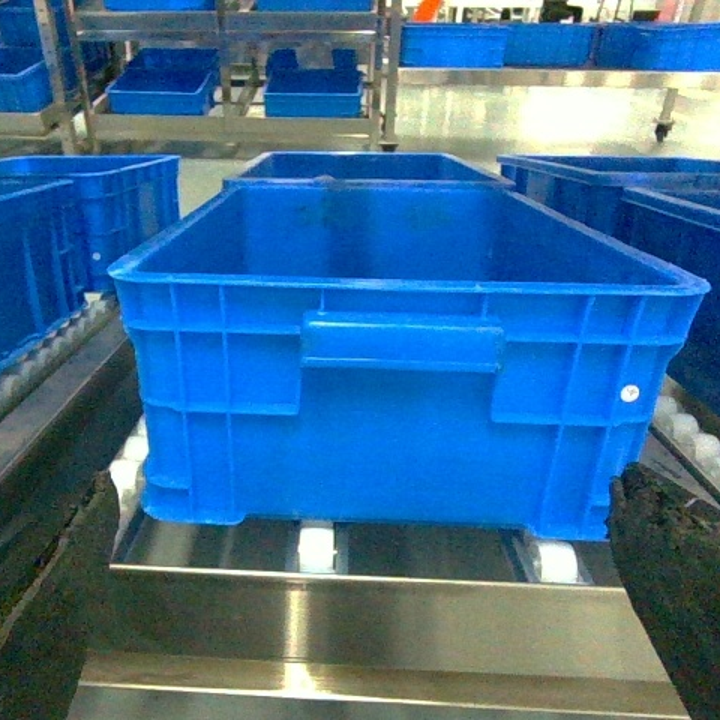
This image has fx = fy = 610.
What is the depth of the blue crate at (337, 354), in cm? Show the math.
Real size ≈ 28.7 cm
Endpoints: (135, 346), (664, 368)
Apparent size = √((664 - 135)² + (368 - 346)²) = 529 px
Distance = focal length × real size / apparent size = 610 × 28.7 / 529 = 33.1 cm
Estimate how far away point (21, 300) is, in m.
0.633
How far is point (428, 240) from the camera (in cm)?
70.3
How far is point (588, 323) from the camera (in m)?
0.306
